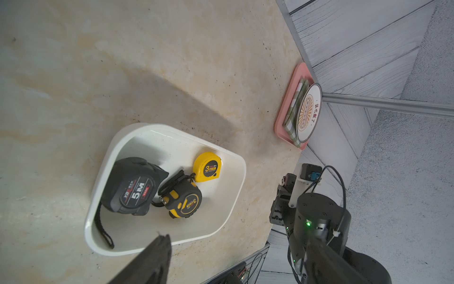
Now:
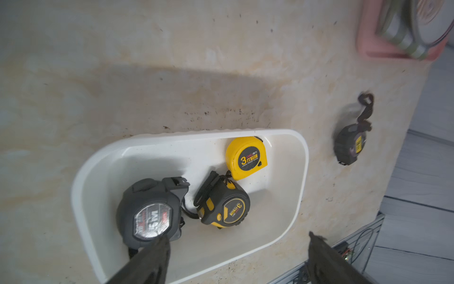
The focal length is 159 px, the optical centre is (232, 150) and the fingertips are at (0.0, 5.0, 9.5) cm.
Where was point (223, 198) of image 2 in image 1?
[187, 191]
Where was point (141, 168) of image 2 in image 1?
[134, 148]
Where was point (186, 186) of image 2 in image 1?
[167, 173]
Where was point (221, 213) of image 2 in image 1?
[182, 203]
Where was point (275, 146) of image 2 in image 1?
[226, 166]
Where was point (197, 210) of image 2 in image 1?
[159, 198]
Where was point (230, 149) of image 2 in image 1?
[200, 157]
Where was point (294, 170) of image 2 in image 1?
[234, 184]
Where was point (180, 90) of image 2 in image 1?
[184, 107]
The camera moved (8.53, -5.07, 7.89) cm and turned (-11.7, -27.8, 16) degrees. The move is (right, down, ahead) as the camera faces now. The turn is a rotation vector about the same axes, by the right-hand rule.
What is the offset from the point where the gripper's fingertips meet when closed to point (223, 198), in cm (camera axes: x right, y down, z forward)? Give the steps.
Match in image 1: (187, 191)
Lens distortion: small
With the camera's turn undone = (187, 191) rotated by (11.7, 27.8, -16) degrees = (273, 157)
Parallax in x = 273 - 223 = 50 px
Pixels from centre = 273 - 232 = 41 px
Depth = (focal length * move right - pixels from centre * move ahead) / parallax = (159 * 8.53 - 41 * 7.89) / 50 = (1356.27 - 323.49) / 50 = 1032.78 / 50 = 20.7 cm
Right of the camera ~ -1.2 cm
Down from the camera ~ 5.9 cm
From the fingertips = (right, down, depth) - fingertips = (-1.2, 5.9, 20.7) - (0.0, 5.0, 9.5) = (-1.2, 0.9, 11.2) cm
Would closing now pinch that exact spot? no
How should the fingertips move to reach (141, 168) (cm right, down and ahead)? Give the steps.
Match in image 1: (134, 148)
Lens distortion: small
With the camera's turn undone = (134, 148) rotated by (11.7, 27.8, -16) degrees = (219, 131)
Parallax in x = 219 - 141 = 78 px
Pixels from centre = 219 - 232 = -13 px
Depth = (focal length * move right - pixels from centre * move ahead) / parallax = (159 * 8.53 - (-13) * 7.89) / 78 = (1356.27 - (-102.57)) / 78 = 1458.84 / 78 = 18.7 cm
Right of the camera = (x - centre x) * depth / focal length = (141 - 232) * 18.7 / 159 = -10.7 cm
Down from the camera = (y - centre y) * depth / focal length = (168 - 150) * 18.7 / 159 = 2.1 cm
From the fingertips = (right, down, depth) - fingertips = (-10.7, 2.1, 18.7) - (0.0, 5.0, 9.5) = (-10.7, -2.9, 9.2) cm
Would closing now pinch that exact spot? no
